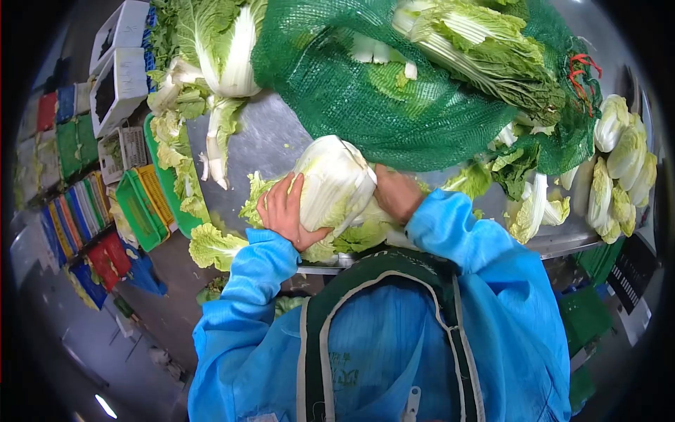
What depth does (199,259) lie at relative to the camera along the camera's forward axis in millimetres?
461

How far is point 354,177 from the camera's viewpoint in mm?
334

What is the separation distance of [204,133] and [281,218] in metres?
0.276

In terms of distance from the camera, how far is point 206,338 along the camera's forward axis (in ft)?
0.758

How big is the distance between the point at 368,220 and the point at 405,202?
0.136m

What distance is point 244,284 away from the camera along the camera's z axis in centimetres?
32.4

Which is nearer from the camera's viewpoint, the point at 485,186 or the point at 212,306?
the point at 212,306

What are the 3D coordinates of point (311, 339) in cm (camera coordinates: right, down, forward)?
(-2.9, 12.9, 19.3)

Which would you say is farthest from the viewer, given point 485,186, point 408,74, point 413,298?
point 485,186

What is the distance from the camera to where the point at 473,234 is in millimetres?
275

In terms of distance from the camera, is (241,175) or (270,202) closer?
(270,202)

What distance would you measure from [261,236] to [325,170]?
6.27 inches

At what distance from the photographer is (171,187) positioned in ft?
2.264

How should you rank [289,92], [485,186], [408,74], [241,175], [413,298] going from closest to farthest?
1. [413,298]
2. [408,74]
3. [289,92]
4. [485,186]
5. [241,175]

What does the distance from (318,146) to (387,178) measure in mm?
126

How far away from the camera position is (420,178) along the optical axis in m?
0.401

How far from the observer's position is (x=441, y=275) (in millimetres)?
293

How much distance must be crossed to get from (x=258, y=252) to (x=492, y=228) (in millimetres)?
382

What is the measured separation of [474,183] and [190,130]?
62.2cm

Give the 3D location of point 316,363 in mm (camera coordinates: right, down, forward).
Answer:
(-21, 138, 162)

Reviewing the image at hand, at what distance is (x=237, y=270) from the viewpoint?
33.9 centimetres

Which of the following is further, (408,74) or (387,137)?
(387,137)

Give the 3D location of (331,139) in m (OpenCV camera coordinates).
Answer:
(-0.014, -0.122, 0.345)
